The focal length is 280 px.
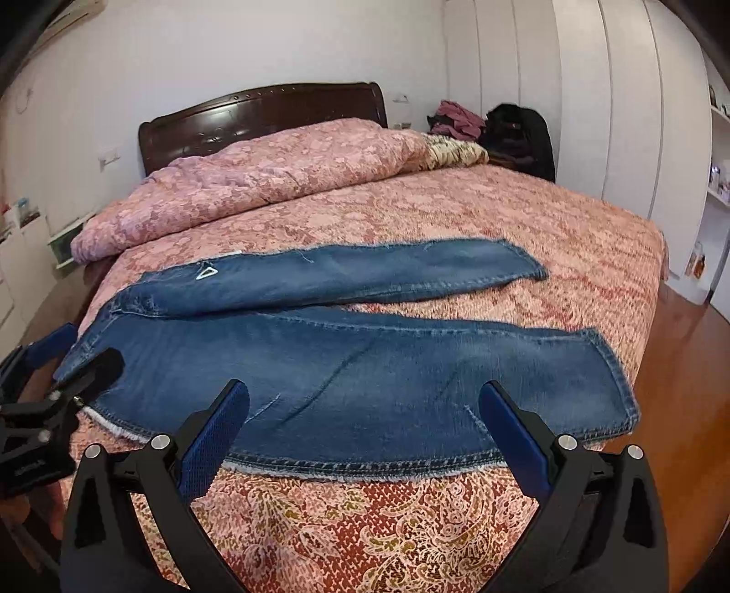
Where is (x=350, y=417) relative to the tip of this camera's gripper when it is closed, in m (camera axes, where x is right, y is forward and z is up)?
(-0.013, 0.100, -0.060)

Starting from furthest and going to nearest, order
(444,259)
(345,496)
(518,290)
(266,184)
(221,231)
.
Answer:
(266,184)
(221,231)
(444,259)
(518,290)
(345,496)

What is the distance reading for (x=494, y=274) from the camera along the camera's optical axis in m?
0.40

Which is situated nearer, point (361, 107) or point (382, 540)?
point (382, 540)

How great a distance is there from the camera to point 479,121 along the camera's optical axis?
6.264 feet

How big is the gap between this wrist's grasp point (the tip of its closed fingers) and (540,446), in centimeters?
8.3

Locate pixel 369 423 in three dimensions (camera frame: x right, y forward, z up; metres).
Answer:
(0.004, 0.222, -0.099)

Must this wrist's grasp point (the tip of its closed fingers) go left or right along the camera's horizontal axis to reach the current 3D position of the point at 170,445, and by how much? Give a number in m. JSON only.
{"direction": "left", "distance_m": 0.058}

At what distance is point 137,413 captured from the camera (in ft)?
0.72

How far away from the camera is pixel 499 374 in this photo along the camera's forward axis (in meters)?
0.25

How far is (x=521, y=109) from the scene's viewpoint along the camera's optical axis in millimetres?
1423

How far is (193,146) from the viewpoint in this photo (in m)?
1.35

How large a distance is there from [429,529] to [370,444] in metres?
0.09

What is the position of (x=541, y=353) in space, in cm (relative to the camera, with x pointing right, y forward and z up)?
(19.2, 25.9, -5.2)

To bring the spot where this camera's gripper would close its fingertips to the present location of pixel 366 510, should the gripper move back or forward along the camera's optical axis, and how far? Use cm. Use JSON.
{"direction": "forward", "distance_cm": 2.7}

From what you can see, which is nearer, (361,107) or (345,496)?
(345,496)

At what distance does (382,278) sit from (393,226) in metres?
0.26

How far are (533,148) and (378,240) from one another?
176.5 centimetres

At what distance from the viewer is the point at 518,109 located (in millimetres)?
1442

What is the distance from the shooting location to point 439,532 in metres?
0.14

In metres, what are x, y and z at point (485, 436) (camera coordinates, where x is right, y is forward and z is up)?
(0.099, 0.197, -0.106)

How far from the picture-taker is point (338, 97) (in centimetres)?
167.0

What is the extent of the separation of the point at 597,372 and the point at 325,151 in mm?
1278

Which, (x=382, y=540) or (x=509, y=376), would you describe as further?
(x=509, y=376)

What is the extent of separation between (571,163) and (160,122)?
2.83 meters

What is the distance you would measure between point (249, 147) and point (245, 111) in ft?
1.56

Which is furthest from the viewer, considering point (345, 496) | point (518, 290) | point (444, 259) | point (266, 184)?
point (266, 184)
